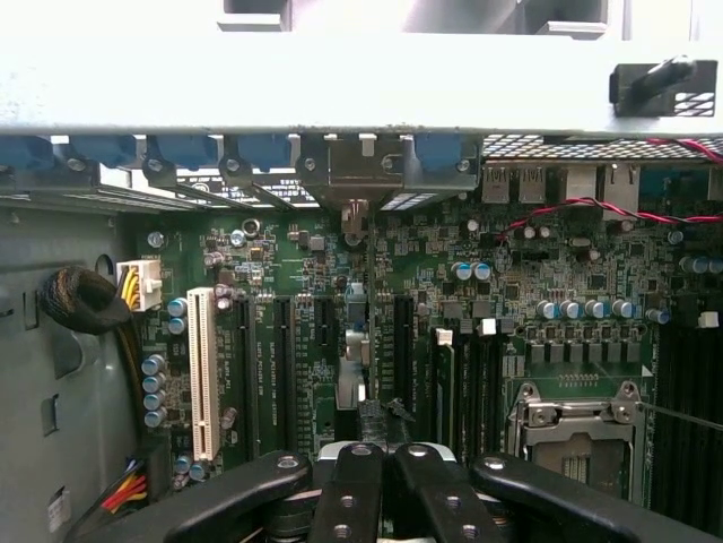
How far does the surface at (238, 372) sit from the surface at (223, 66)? 18 cm
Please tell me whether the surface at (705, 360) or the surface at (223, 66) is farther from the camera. The surface at (705, 360)
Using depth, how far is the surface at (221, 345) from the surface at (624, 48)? 21 cm
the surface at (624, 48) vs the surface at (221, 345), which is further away The surface at (221, 345)
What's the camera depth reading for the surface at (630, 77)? 8 cm
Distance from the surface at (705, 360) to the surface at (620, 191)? 11 cm
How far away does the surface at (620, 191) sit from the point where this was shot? 20 cm
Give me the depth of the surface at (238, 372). 23 cm
